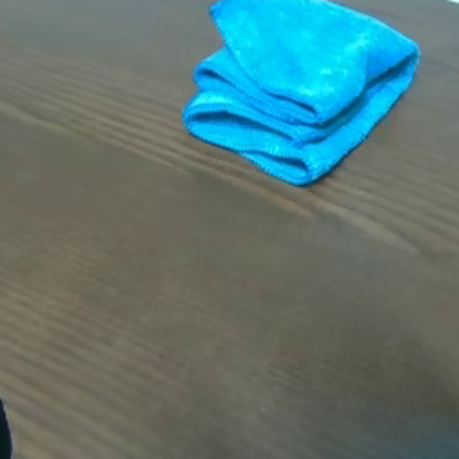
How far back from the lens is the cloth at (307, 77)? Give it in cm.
37.2
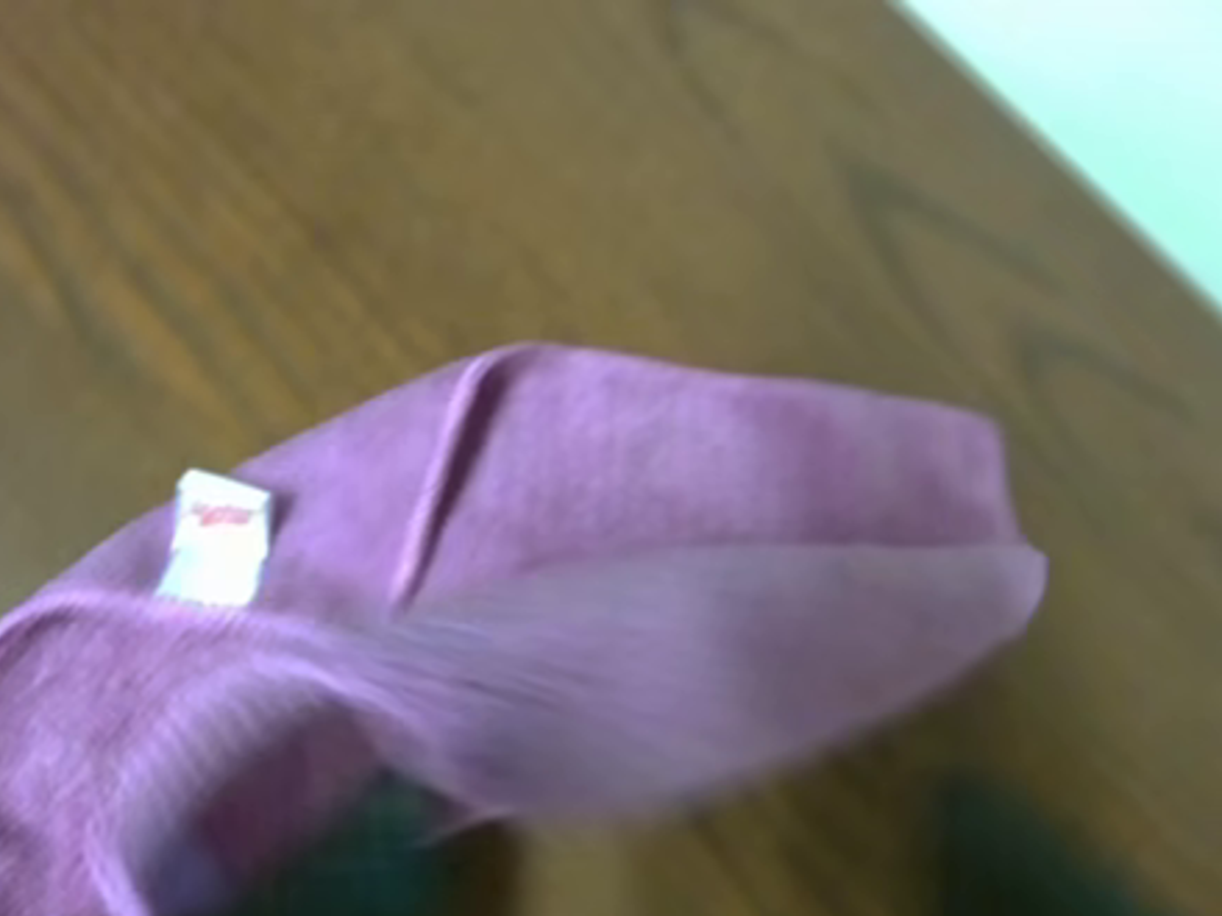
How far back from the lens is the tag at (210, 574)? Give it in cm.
22.5
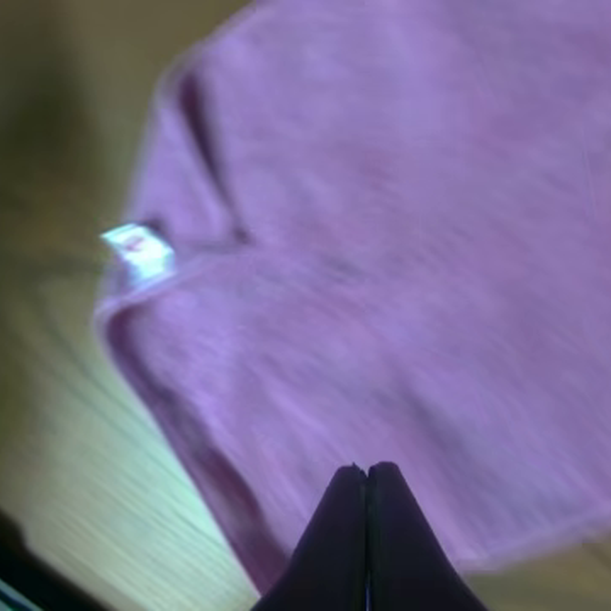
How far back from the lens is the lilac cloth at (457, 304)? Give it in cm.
26.7
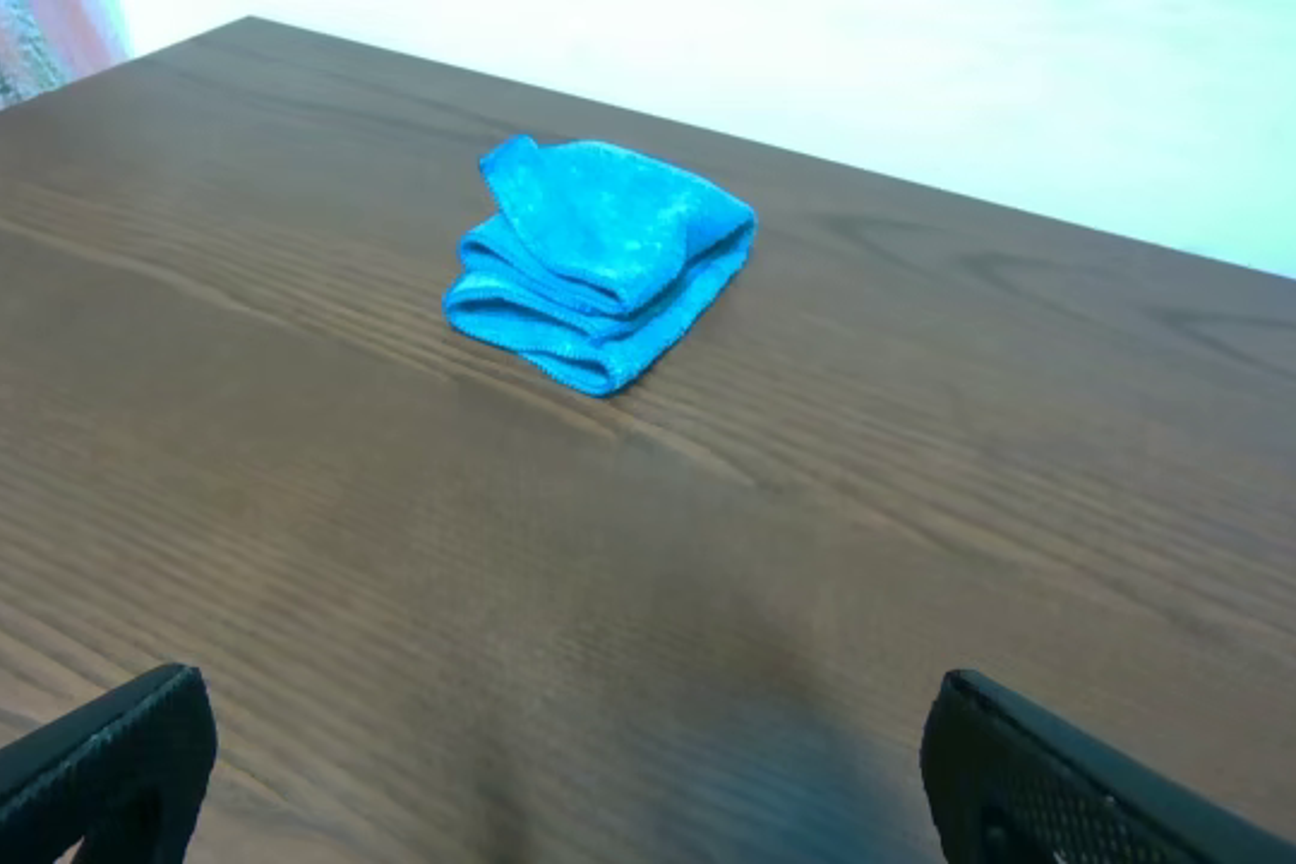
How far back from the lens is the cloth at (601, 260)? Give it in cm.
36.8
